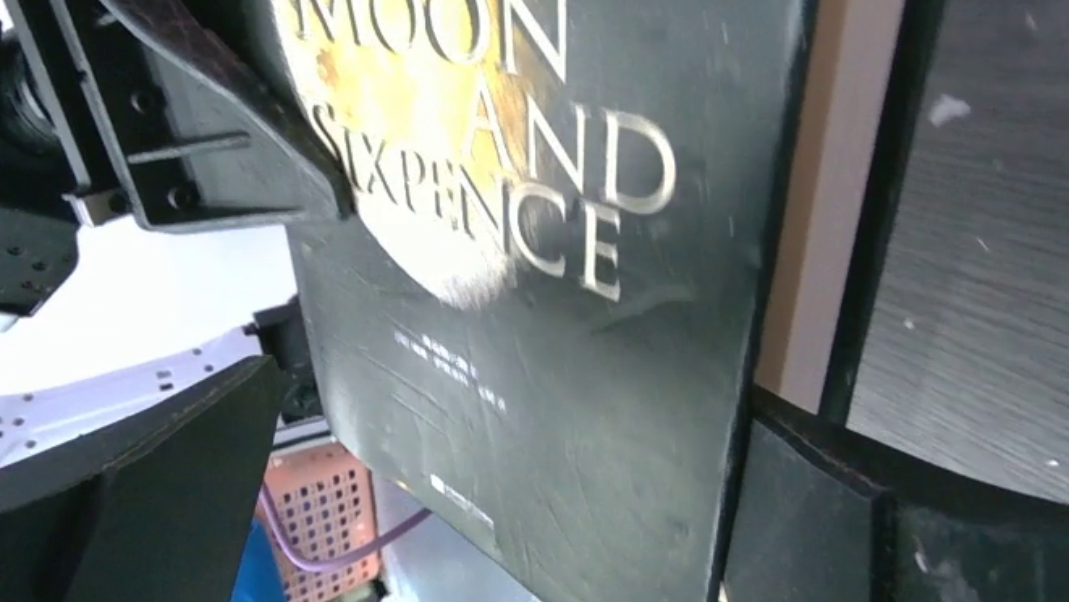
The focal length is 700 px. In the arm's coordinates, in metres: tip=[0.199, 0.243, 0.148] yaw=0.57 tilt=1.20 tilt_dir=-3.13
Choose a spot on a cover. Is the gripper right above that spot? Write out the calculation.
Cover: at (534, 41)
Where the gripper would land: (916, 273)
Gap right in the image ≈ 0.015 m (measured parallel to the ground, though from here the point appears left of the landing spot)
Gap up in the image ≈ 0.066 m
Image right, in the arm's axes = (cos(yaw), sin(yaw)) = (cos(0.57), sin(0.57)) = (0.842, 0.540)
Image up, in the arm's axes = (-sin(yaw), cos(yaw)) = (-0.540, 0.842)
Move = gap right × image right + gap up × image up = 0.015 × (0.842, 0.540) + 0.066 × (-0.540, 0.842) = (-0.023, 0.064) m
Target = tip + move = (0.199, 0.243) + (-0.023, 0.064) = (0.176, 0.307) m
Distance to move = √((-0.023)² + 0.064²) = 0.068 m
Lined up (within 0.02 m)? 0.068 ≥ 0.02, so no
